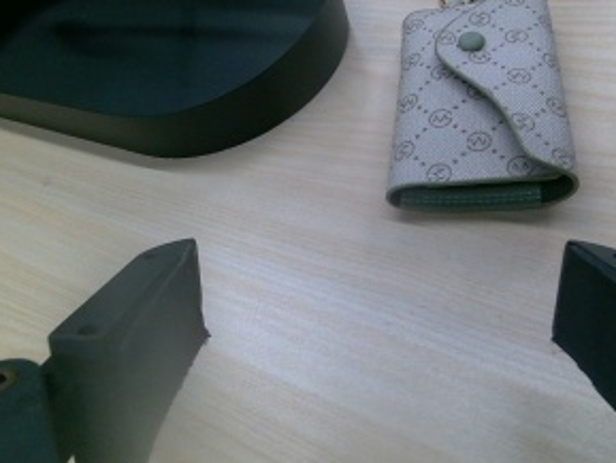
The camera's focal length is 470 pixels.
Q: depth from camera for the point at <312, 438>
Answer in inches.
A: 5.7 inches
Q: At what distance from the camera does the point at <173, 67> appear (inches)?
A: 10.9 inches
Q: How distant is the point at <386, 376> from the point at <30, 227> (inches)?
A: 7.6 inches
